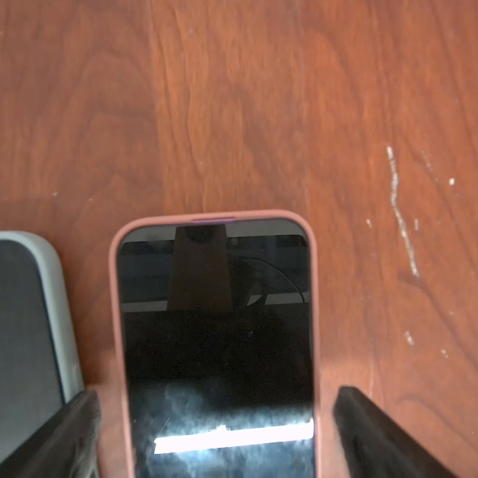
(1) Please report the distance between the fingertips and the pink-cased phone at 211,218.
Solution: Around 2.4 in, I'd say.
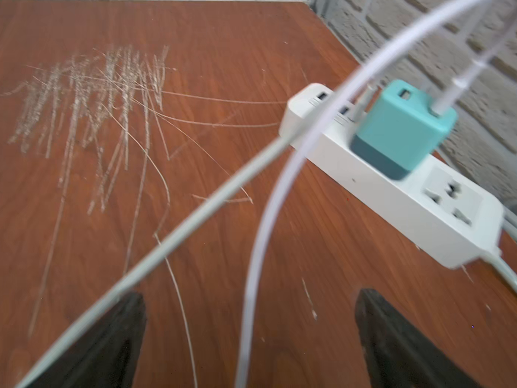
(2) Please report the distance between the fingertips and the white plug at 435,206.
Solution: Around 5.6 in, I'd say.
